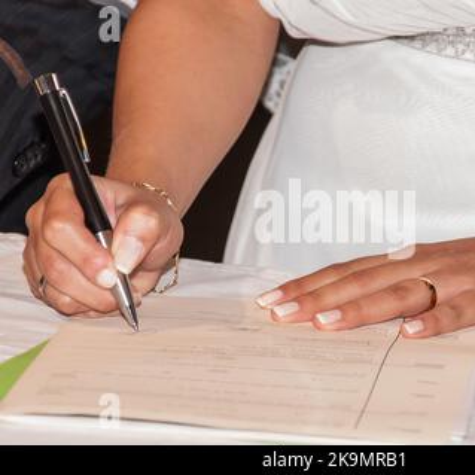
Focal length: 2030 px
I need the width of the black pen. Around 0.9 cm
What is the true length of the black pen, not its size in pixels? Around 13.1 cm
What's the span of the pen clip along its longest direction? Around 3.8 cm
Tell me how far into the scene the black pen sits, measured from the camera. Around 99.6 cm
